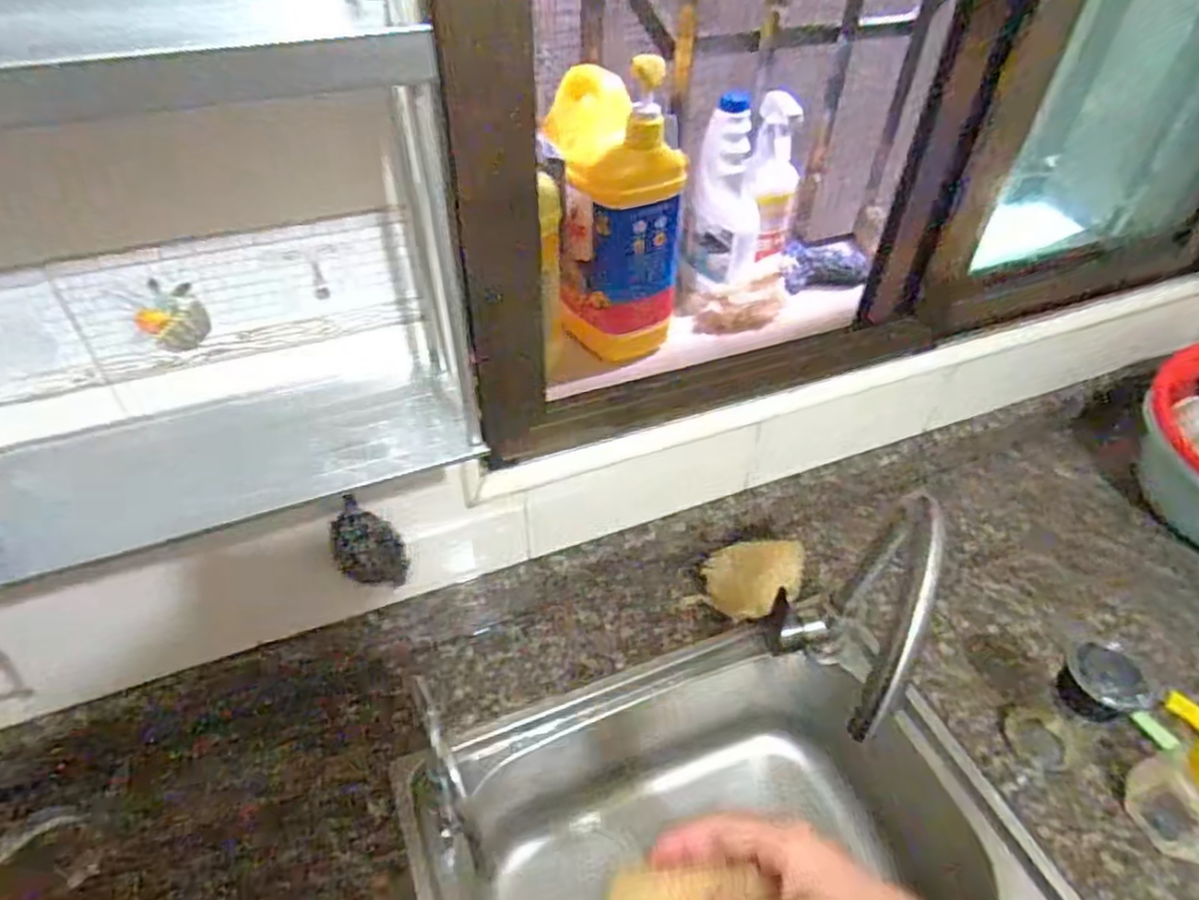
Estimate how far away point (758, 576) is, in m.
0.691
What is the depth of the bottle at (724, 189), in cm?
79.1
